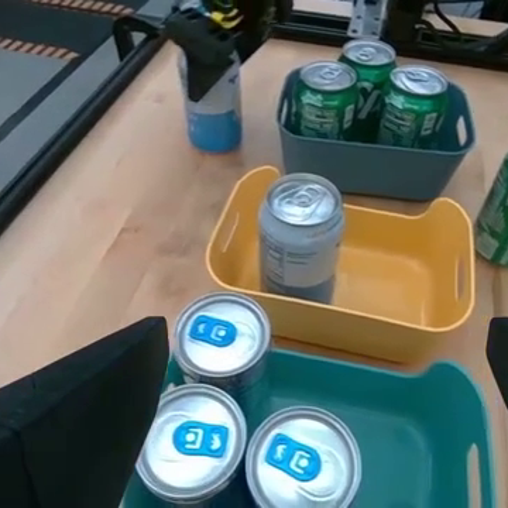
(1) To aim at the green Sprite can located at (369, 55), must I shift up or down in what my camera sees? Reply in plain English.
Solution: In image space, the end effector points at the green Sprite can located at (369, 55) after moving up.
(2) The yellow tray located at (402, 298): nearer than 0.2 metres to the end effector's fingertips? Return a boolean.
Solution: false
(3) How far must the jaws travel forward to reach the level of the green Sprite can located at (369, 55) in m? Reply in plain English.
Solution: Only counting the approach direction, the green Sprite can located at (369, 55) is forward of the fingertip plane by 0.41 metres.
(4) Left or right: where is the green Sprite can located at (369, 55) relative to the jaws? Reply in plain English.
Solution: From the hand's current position, the green Sprite can located at (369, 55) is to the right.
